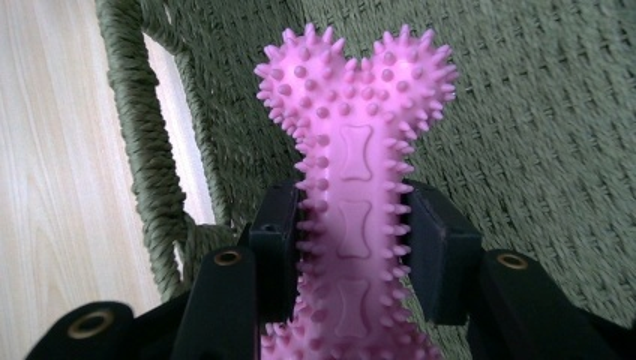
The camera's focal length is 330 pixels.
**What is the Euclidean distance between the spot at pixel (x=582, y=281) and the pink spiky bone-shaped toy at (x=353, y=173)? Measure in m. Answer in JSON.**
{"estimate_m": 0.180}

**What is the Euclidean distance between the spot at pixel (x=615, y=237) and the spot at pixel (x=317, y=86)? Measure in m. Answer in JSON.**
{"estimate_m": 0.197}

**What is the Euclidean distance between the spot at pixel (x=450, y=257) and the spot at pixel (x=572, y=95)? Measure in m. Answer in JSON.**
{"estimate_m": 0.177}

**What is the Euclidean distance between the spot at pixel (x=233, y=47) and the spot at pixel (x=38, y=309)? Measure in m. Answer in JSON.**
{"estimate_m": 0.239}

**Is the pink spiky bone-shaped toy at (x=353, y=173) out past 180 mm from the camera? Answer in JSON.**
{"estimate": false}

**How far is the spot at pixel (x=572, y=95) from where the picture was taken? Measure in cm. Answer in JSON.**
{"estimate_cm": 18.4}

